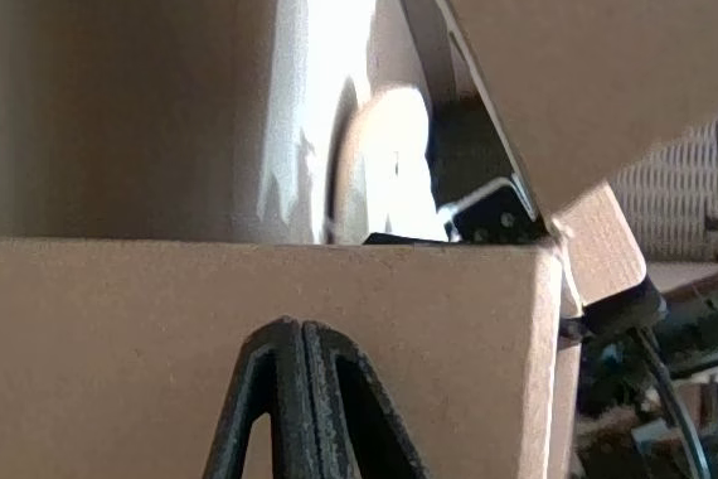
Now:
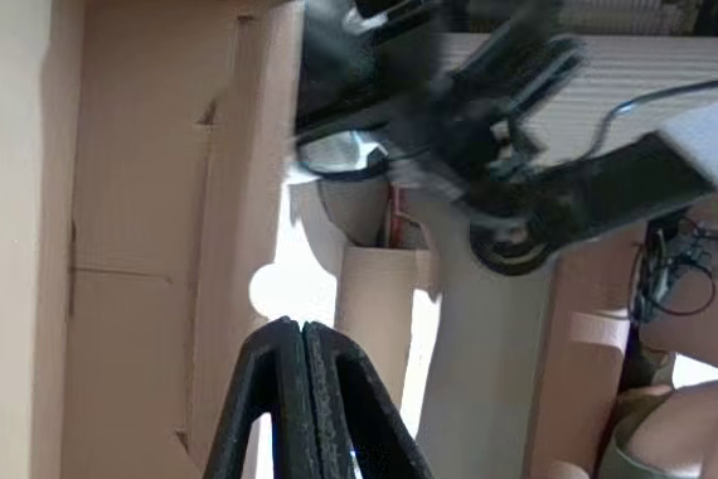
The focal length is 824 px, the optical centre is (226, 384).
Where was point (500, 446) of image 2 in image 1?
out of view
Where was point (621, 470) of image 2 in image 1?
out of view
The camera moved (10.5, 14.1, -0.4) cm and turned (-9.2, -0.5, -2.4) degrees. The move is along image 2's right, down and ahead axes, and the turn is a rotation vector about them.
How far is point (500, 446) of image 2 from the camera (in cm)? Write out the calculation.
Match in image 1: out of view, so can't triangulate
Depth ≈ 155.6 cm
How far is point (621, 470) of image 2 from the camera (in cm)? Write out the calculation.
Match in image 1: out of view, so can't triangulate
Depth ≈ 143.3 cm
